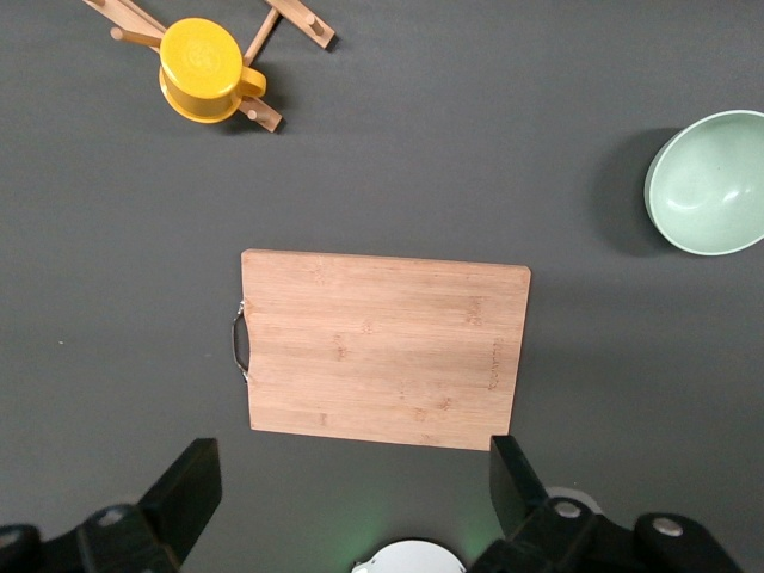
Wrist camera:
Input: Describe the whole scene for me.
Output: A wooden cutting board with a metal handle lies on a plain dark grey surface, with a pale green bowl off to the right. A yellow mug sits on a wooden peg rack at the upper left. Black gripper fingers reach in from the bottom, with part of a white rounded object between them.
Input: If I wanted my jaws lined up with the board at (384, 350), how far would I slide sideways, in inches?
Output: Right: 0.3 in
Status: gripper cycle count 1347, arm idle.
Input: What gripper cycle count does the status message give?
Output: The gripper cycle count is 1347.
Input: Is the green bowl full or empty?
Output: The green bowl is empty.
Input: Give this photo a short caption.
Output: Kitchen items on a grey surface
